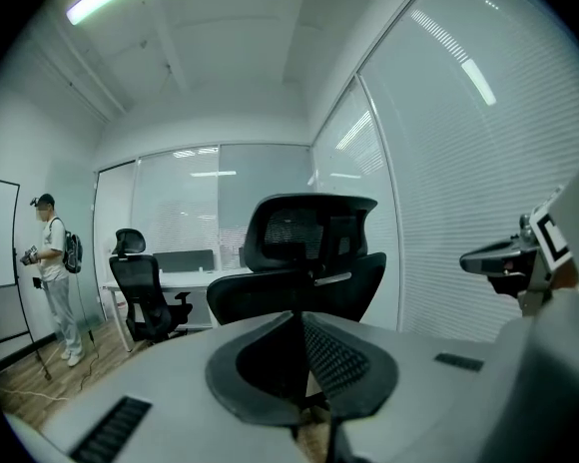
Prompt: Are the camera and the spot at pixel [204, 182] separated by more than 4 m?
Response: no

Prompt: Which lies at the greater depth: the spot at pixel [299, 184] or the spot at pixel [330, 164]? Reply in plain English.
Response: The spot at pixel [299, 184] is further away.

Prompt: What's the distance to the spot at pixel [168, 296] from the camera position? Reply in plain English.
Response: The spot at pixel [168, 296] sits about 1.51 m away.

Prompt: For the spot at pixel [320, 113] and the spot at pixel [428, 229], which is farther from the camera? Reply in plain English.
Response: My answer is the spot at pixel [320, 113].

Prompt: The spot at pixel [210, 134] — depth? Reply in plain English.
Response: I'd say 1.83 m.

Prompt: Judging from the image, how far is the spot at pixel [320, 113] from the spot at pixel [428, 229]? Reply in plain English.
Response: 1.88 m or so.

